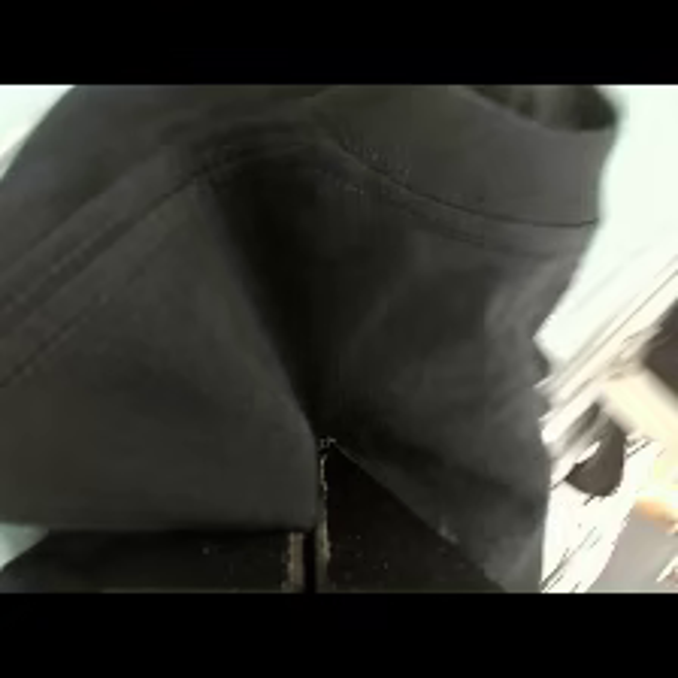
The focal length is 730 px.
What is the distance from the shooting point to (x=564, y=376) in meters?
0.46

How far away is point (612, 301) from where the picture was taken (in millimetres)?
450

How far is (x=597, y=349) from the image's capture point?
0.48 metres

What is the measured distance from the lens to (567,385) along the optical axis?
478 mm

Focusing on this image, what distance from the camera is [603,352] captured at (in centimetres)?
49.9

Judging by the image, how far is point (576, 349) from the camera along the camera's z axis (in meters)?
0.45

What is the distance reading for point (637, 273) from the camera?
1.497 feet

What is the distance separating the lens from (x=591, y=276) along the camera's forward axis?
0.40 m
